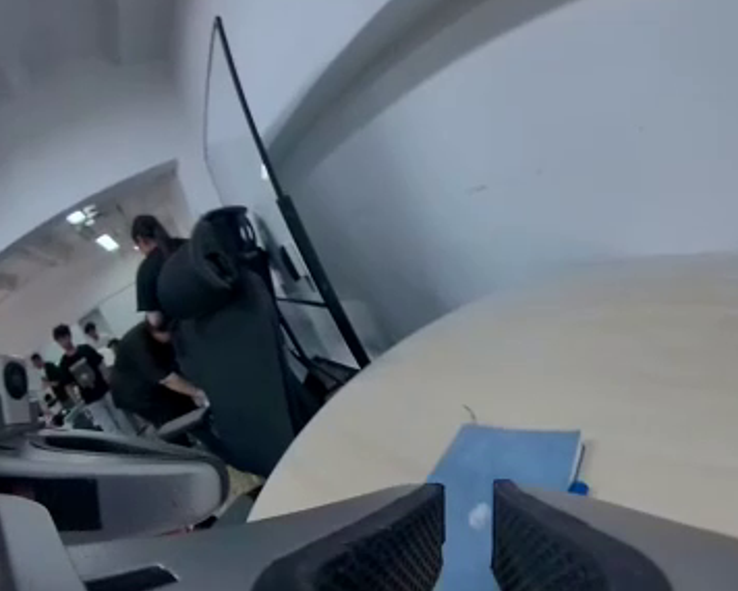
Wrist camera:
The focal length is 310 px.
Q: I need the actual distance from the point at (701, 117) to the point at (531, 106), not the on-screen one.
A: 38.3 centimeters
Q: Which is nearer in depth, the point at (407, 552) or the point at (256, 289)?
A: the point at (407, 552)
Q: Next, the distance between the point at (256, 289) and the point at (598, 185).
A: 78.3 centimeters
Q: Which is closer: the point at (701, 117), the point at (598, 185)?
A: the point at (701, 117)
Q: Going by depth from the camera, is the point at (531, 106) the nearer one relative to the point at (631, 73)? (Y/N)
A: N
